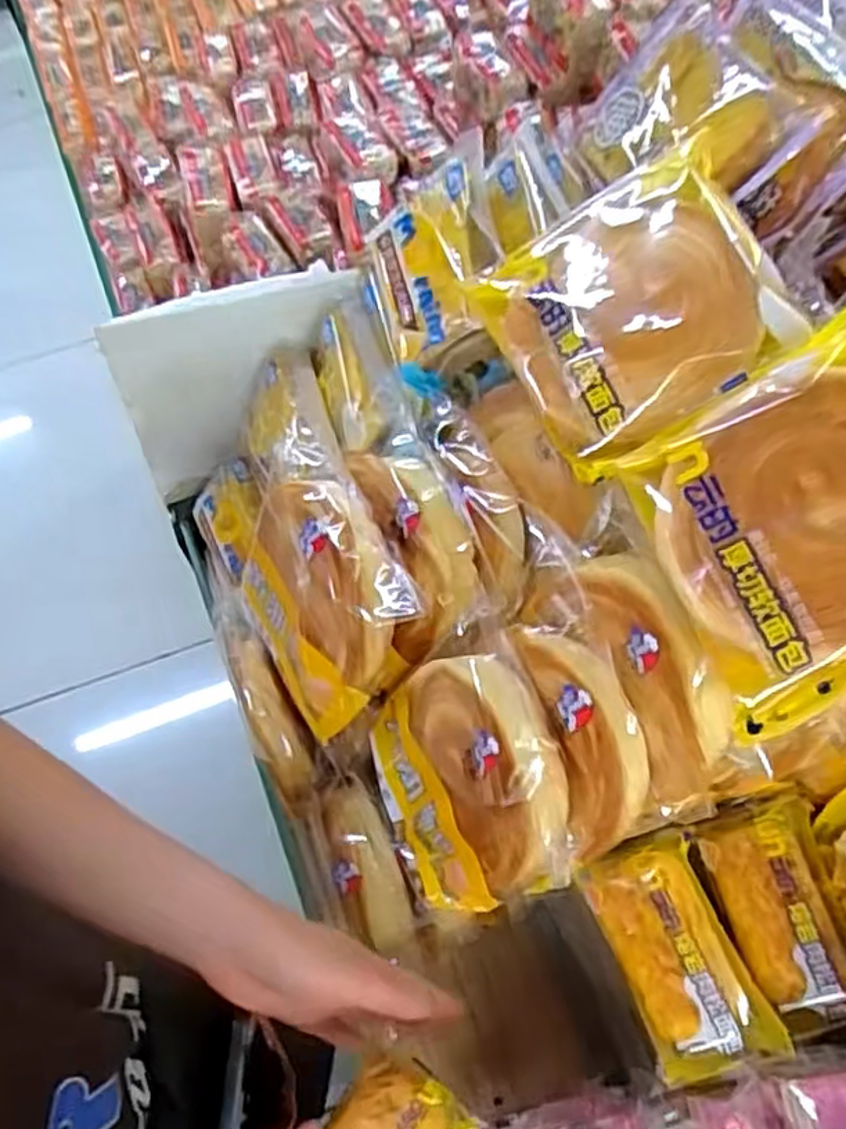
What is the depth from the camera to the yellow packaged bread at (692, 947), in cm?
44.7
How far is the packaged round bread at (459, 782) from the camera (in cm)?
48.8
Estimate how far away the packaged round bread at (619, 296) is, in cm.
44.3
